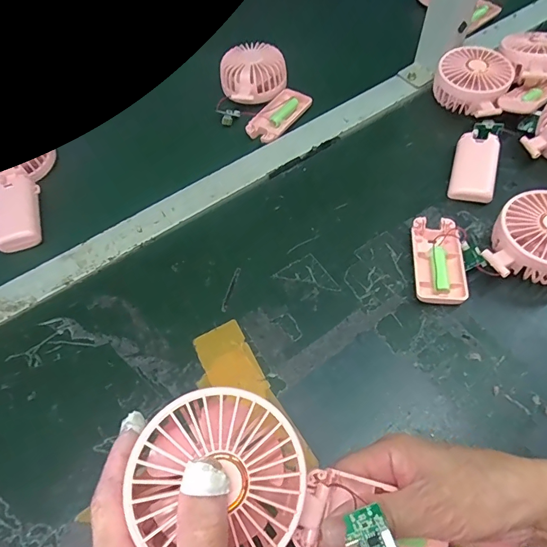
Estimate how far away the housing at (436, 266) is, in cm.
39.9
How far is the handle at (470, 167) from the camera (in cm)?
45.6
